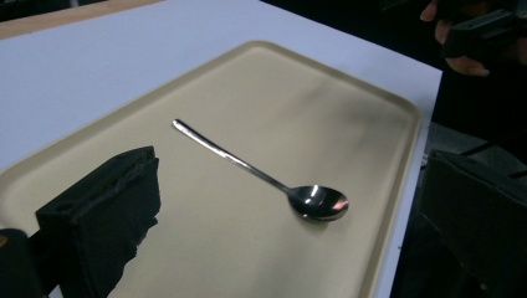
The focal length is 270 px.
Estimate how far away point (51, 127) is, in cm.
24.8
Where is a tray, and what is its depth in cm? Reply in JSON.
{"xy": [347, 124], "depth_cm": 32.2}
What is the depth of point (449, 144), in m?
1.376
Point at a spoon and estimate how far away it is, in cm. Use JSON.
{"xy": [261, 174], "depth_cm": 24.6}
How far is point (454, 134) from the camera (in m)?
1.371
